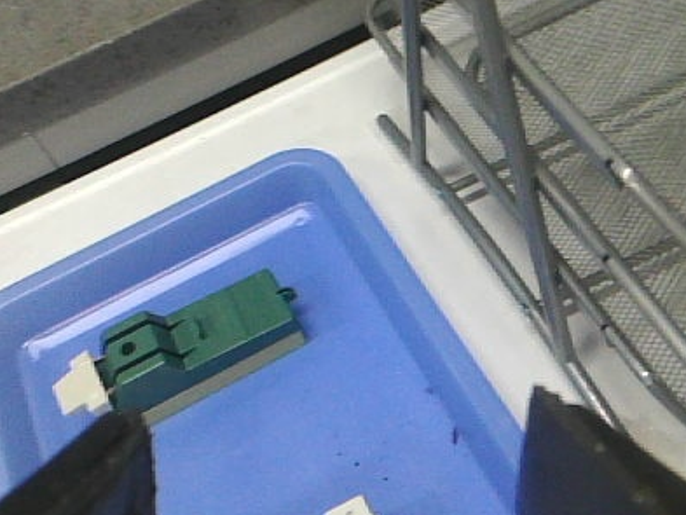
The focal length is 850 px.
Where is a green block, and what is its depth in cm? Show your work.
Pixel: (163, 363)
Endpoints: (108, 387), (292, 295)
Apparent size = √((292 − 108)² + (387 − 295)²) = 206 px
Physical size ≈ 11.4 cm
Distance from the camera = focal length × physical size ÷ apparent size = 850 × 11.4 ÷ 206 = 47.0 cm
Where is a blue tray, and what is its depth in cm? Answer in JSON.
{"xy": [384, 412], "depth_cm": 46.5}
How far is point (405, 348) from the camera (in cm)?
48.5
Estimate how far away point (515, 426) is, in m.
0.418
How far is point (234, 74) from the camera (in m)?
0.623
